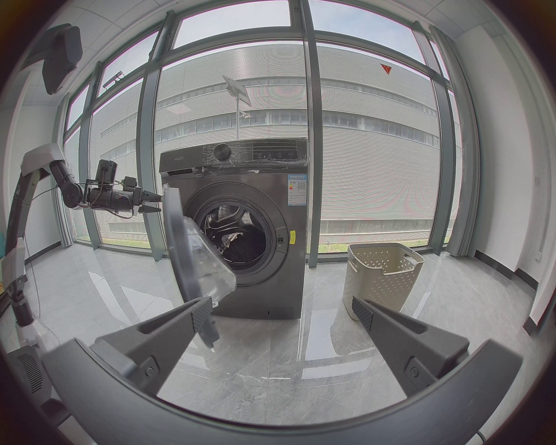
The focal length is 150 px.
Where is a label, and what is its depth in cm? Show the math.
Position in the image: (296, 181)
Edge pixels: (297, 174), (297, 205)
Span in the image = 205 - 174 = 31 px
Physical span: about 10.8 cm
Depth = focal length * physical span / span in the image = 150 * 10.8 / 31 = 52.3 cm
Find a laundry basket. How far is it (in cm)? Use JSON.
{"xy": [383, 272], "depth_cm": 54.4}
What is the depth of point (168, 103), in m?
0.959
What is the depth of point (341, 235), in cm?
124.0
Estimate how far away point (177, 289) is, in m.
0.875
